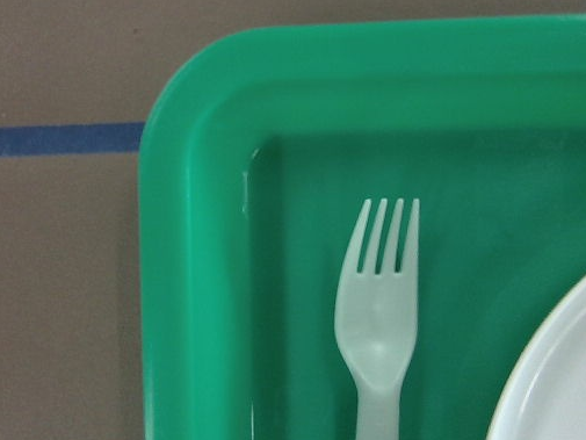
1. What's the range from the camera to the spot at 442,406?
Approximately 16.9 centimeters.
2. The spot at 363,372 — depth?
16.1 centimeters, roughly.
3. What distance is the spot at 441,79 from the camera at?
Around 13.7 centimeters.
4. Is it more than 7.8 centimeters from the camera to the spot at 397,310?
Yes.
